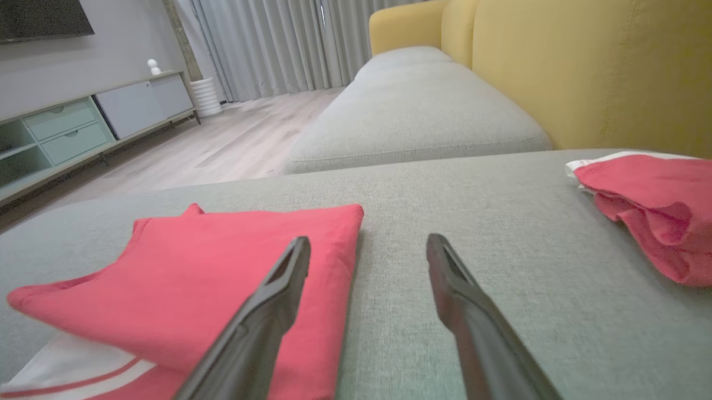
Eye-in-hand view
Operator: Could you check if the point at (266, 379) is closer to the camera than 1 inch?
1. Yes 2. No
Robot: 2
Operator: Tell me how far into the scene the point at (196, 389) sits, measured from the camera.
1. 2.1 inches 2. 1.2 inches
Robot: 1
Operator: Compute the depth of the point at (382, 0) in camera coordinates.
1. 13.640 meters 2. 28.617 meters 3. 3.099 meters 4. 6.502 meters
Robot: 3
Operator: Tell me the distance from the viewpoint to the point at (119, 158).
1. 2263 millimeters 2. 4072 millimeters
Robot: 1
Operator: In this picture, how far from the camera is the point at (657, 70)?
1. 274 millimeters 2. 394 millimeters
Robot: 2
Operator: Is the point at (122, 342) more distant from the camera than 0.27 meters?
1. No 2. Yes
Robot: 1
